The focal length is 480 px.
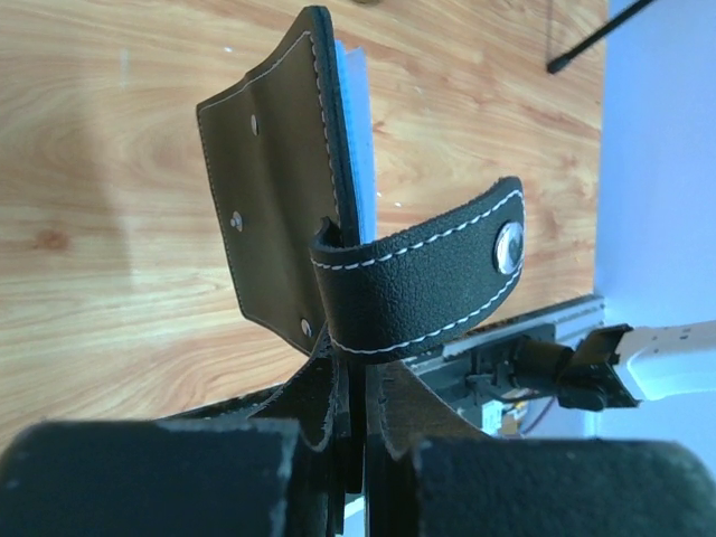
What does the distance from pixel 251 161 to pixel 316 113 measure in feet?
0.175

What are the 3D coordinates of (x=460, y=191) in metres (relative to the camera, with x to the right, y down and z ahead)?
(0.107, -0.081, 0.508)

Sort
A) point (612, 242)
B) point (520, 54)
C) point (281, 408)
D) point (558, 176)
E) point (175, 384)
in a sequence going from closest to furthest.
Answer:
point (281, 408) → point (175, 384) → point (520, 54) → point (558, 176) → point (612, 242)

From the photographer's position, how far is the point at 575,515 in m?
0.031

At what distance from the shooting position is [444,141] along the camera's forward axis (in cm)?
48.2

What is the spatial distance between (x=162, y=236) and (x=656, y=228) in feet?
2.429

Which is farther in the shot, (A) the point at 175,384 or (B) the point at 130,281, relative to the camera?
(A) the point at 175,384

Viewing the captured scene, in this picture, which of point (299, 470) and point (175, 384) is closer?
point (299, 470)

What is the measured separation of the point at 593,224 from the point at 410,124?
463 mm

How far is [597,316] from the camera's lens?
2.656 ft

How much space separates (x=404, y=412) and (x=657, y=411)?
86.1 centimetres

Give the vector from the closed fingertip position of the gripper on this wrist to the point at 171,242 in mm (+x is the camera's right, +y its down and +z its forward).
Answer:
(-117, -35, 153)

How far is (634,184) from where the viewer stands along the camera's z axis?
76.4 cm

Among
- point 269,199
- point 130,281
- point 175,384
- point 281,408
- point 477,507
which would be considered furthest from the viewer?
point 175,384

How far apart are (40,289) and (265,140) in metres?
0.200

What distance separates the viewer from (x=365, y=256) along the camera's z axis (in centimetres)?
7.8

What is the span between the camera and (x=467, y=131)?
50.7 centimetres

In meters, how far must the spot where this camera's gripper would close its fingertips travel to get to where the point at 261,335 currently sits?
0.218

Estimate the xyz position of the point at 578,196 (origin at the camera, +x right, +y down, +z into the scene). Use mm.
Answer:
(331, -108, 719)

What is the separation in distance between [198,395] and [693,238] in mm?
736

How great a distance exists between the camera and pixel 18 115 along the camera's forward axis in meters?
0.243

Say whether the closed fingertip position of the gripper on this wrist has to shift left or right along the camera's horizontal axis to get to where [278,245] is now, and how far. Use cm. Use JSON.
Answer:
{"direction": "left", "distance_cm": 2.4}

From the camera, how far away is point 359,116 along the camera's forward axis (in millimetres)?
95

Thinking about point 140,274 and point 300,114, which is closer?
point 300,114

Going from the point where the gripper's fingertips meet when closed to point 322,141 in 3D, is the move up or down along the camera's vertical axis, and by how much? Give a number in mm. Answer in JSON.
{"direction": "up", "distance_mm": 43}

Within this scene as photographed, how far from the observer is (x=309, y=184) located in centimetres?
10.5

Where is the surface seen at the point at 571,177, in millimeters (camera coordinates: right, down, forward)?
(307, -131, 692)
